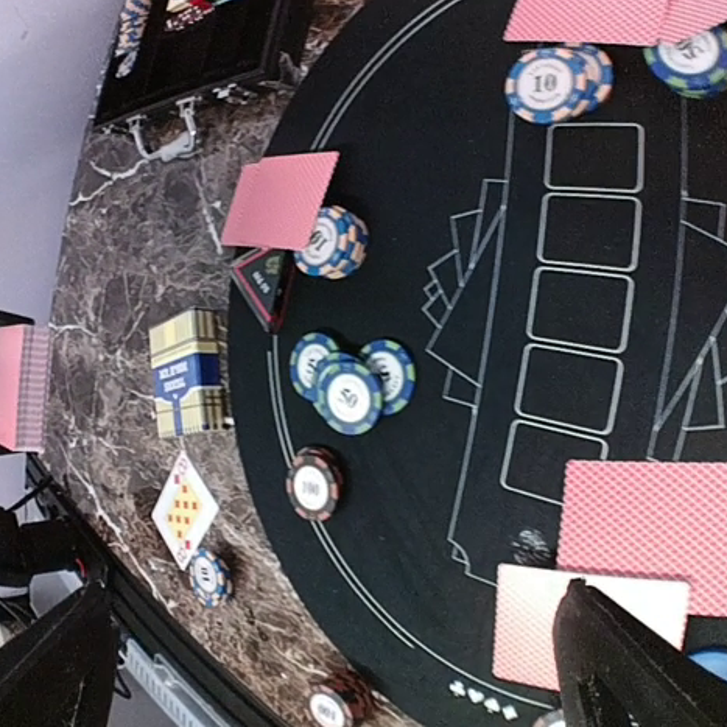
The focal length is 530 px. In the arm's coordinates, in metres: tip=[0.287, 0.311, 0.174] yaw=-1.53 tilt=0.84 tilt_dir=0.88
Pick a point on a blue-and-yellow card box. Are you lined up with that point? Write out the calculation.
Blue-and-yellow card box: at (190, 399)
Going straight down, the gripper lands at: (567, 490)
Gap right in the image ~ -0.258 m
Gap up in the image ~ 0.042 m
Image right, in the arm's axes = (cos(yaw), sin(yaw)) = (cos(-1.53), sin(-1.53)) = (0.041, -0.999)
Image up, in the arm's axes = (-sin(yaw), cos(yaw)) = (0.999, 0.041)
Move = gap right * image right + gap up * image up = -0.258 * (0.041, -0.999) + 0.042 * (0.999, 0.041) = (0.031, 0.259) m
New position = tip + move = (0.287, 0.311) + (0.031, 0.259) = (0.318, 0.570) m
Distance to move = sqrt(0.031**2 + 0.259**2) = 0.261 m
Lined up (within 0.02 m)? 0.261 >= 0.02, so no
